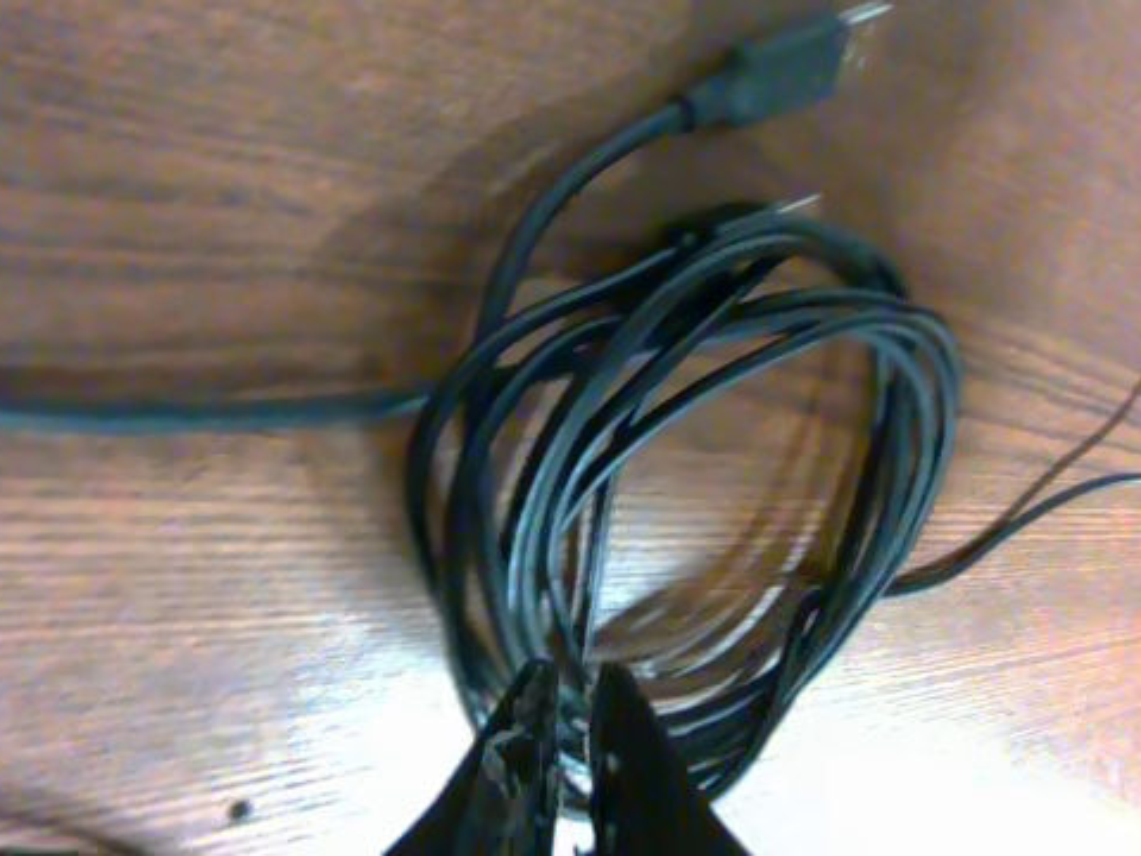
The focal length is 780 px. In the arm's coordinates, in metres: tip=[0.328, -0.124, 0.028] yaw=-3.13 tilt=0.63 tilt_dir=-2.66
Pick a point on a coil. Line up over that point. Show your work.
Coil: pixel (486, 498)
Spot straight below the gripper: (459, 597)
Offset right in the image ~ 0.004 m
Offset up in the image ~ 0.016 m
Image right, in the arm's axes = (cos(yaw), sin(yaw)) = (cos(-3.13), sin(-3.13)) = (-1.000, -0.012)
Image up, in the arm's axes = (-sin(yaw), cos(yaw)) = (0.012, -1.000)
Move = offset right * image right + offset up * image up = 0.004 * (-1.000, -0.012) + 0.016 * (0.012, -1.000) = (-0.004, -0.016) m
Target = tip + move = (0.328, -0.124) + (-0.004, -0.016) = (0.324, -0.140) m
Distance to move = sqrt((-0.004)**2 + (-0.016)**2) = 0.016 m
Lined up already (within 0.02 m)? 0.016 < 0.02, so yes
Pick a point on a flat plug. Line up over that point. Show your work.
Flat plug: pixel (785, 67)
Spot straight below the gripper: (459, 597)
Offset right in the image ~ 0.062 m
Offset up in the image ~ 0.089 m
Image right, in the arm's axes = (cos(yaw), sin(yaw)) = (cos(-3.13), sin(-3.13)) = (-1.000, -0.012)
Image up, in the arm's axes = (-sin(yaw), cos(yaw)) = (0.012, -1.000)
Move = offset right * image right + offset up * image up = 0.062 * (-1.000, -0.012) + 0.089 * (0.012, -1.000) = (-0.061, -0.090) m
Target = tip + move = (0.328, -0.124) + (-0.061, -0.090) = (0.267, -0.214) m
Distance to move = sqrt((-0.061)**2 + (-0.090)**2) = 0.109 m
Lined up already (within 0.02 m)? 0.109 >= 0.02, so no
